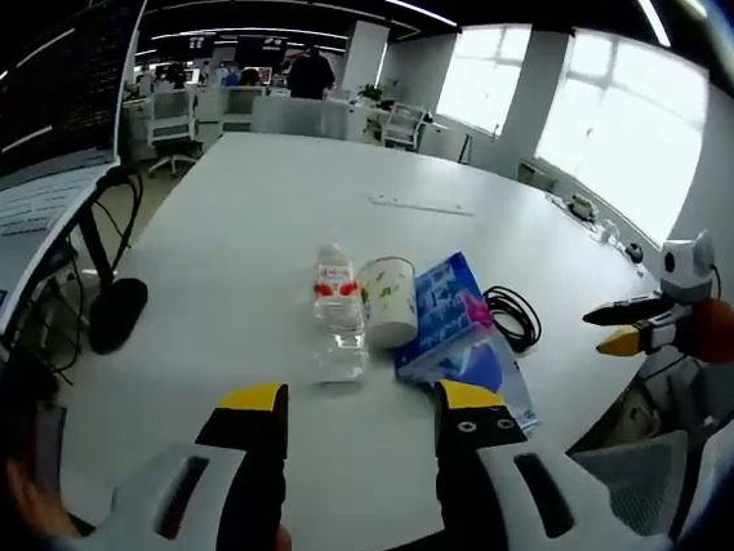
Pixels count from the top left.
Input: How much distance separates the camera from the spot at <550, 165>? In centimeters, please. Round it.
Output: 215 cm.
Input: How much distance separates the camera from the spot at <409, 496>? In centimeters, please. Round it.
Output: 17 cm.
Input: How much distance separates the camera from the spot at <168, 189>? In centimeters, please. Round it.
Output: 190 cm.
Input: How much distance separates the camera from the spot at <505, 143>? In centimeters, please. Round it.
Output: 267 cm.
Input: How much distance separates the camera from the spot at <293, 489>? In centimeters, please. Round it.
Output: 15 cm.
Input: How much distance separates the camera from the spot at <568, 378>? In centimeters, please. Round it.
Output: 29 cm.
